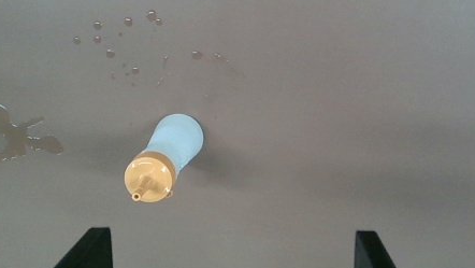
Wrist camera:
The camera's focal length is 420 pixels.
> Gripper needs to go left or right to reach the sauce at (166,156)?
Hmm, left.
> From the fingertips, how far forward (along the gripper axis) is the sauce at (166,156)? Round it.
Something like 30 cm.
